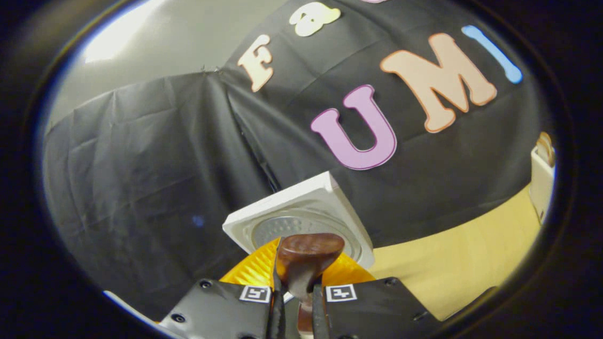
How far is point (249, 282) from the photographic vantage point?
2.90 inches

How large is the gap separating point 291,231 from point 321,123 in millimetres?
525

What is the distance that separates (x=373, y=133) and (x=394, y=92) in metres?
0.185

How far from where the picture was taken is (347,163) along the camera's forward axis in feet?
2.112

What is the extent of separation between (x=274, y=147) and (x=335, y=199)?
2.059 ft

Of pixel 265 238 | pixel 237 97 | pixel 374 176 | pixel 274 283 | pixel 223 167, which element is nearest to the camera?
pixel 274 283

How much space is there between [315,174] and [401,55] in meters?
0.635

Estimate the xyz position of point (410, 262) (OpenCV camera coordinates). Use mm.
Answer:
(339, 324, 374)

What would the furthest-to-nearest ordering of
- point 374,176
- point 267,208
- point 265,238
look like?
point 374,176
point 265,238
point 267,208

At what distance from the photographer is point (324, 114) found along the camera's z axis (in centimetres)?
63.4

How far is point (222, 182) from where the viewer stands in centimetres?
71.1

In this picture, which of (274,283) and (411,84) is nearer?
(274,283)

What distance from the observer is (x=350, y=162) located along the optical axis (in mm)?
632

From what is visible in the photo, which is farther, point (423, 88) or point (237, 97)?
point (237, 97)

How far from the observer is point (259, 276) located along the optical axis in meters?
0.080

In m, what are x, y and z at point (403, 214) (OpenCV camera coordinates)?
(0.392, 0.196, 0.551)

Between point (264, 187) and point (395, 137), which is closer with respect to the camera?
point (395, 137)

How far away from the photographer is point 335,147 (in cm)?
65.1

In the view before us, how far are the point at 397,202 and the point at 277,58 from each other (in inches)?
34.92

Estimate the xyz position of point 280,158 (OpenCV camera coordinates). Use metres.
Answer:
(-0.094, -0.060, 0.779)

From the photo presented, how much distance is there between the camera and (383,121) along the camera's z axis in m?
0.508

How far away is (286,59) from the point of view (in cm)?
63.4

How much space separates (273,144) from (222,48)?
0.879 meters
